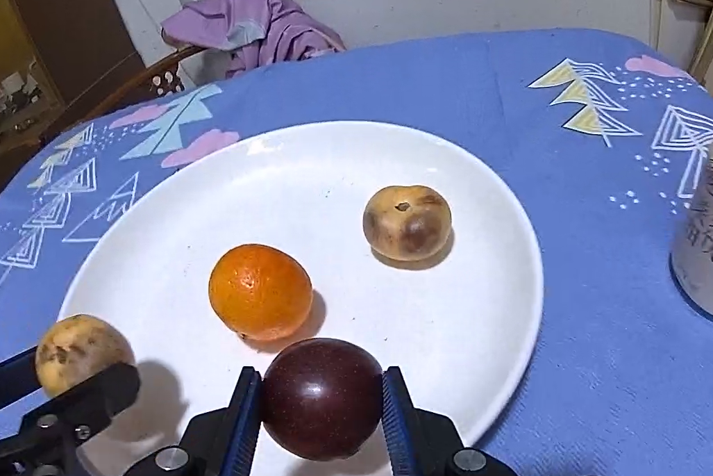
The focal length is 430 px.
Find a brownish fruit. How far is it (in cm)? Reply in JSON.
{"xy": [321, 388], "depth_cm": 11.0}
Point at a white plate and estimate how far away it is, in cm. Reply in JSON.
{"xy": [457, 322], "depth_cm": 18.8}
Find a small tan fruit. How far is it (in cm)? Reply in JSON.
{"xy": [78, 347], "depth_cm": 15.0}
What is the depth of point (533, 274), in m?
0.163
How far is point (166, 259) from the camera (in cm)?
26.8
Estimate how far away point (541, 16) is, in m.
0.955
